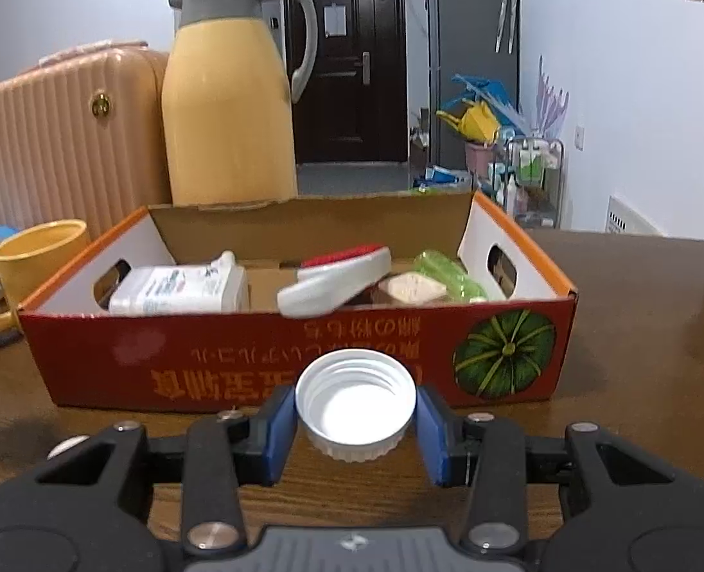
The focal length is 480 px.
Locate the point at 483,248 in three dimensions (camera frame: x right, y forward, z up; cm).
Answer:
(11.5, 40.7, 3.2)

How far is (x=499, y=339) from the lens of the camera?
0.247m

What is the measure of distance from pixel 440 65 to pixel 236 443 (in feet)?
9.885

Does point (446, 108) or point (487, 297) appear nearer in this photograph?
point (487, 297)

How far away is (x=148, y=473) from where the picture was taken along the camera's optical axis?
3.41 inches

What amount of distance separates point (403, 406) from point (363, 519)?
0.093 m

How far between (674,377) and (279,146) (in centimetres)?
42.0

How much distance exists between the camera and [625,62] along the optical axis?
1.154m

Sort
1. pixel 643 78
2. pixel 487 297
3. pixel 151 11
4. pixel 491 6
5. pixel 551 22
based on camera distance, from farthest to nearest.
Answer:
pixel 491 6, pixel 151 11, pixel 551 22, pixel 643 78, pixel 487 297

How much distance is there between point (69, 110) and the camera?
1.423 feet

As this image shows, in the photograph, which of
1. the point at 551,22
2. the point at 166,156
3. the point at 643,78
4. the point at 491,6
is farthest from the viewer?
the point at 491,6

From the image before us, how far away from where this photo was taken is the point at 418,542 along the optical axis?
5.5 centimetres

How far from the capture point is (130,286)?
0.295m

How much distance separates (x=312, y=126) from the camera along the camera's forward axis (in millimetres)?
4553

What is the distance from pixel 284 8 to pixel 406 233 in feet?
15.272

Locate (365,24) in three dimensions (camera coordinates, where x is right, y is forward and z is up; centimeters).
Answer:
(12.7, 405.9, 247.9)

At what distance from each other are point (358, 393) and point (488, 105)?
2.606m

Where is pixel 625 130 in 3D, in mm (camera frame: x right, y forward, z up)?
(826, 1218, 468)

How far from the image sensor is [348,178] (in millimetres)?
4228

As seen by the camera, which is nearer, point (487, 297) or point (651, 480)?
point (651, 480)

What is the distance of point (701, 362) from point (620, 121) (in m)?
1.241

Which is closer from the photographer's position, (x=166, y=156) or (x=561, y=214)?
(x=166, y=156)

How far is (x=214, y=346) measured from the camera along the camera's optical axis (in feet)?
0.808
